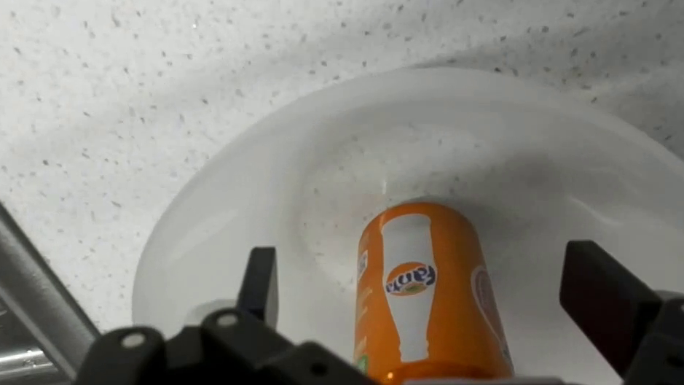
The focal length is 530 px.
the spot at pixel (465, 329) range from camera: 183 mm
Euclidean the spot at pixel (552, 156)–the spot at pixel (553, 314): 94 mm
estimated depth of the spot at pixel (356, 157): 239 mm
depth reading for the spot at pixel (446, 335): 180 mm
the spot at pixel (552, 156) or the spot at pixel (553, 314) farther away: the spot at pixel (553, 314)
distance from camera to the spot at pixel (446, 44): 212 mm
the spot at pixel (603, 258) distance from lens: 145 mm
